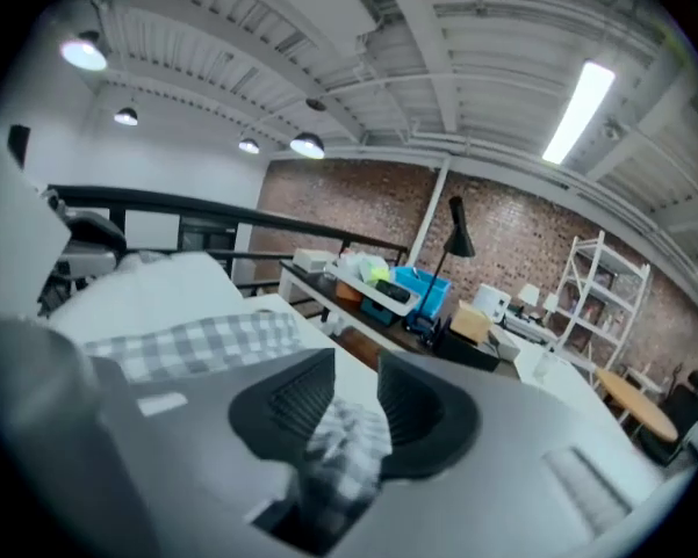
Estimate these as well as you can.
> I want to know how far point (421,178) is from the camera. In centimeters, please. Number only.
246
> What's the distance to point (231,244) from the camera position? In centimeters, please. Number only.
579
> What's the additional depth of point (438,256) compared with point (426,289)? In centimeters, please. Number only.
164
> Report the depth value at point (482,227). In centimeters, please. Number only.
202
